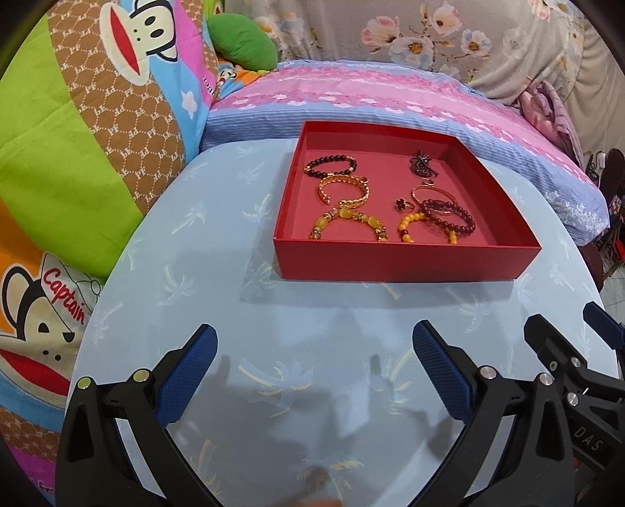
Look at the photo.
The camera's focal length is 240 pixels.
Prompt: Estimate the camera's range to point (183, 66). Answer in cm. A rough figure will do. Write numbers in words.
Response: thirty centimetres

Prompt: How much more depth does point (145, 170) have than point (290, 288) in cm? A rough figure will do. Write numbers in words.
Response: six centimetres

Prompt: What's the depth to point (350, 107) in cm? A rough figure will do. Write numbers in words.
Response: forty centimetres

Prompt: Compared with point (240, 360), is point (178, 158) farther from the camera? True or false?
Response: true

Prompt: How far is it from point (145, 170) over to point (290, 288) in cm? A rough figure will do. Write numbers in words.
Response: twenty-six centimetres

